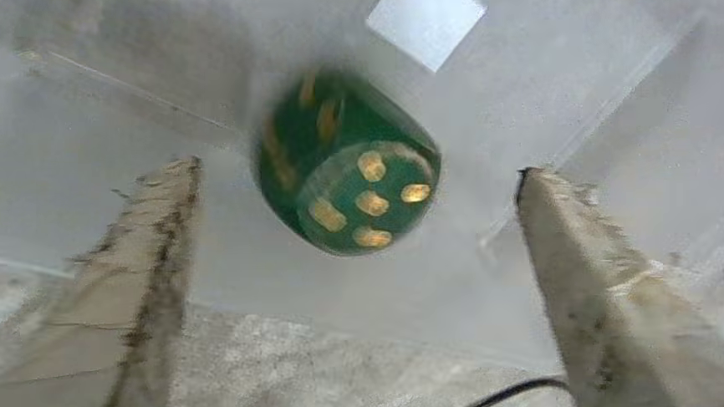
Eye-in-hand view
The box seen at (30, 162) lies at roughly 7 inches from the camera.
Comparing point (286, 340) and point (297, 23), the smaller distance from the camera belongs to point (297, 23).
The camera's distance to point (462, 17) is greater than its distance to point (20, 71) by 2 inches.
The z-distance from the camera to the green die seen at (349, 162) is 7 inches.
The segment joining the green die seen at (349, 162) and the box seen at (30, 162) has a length of 4 inches.
Going straight from point (286, 340) to point (706, 43) covers 10 inches.
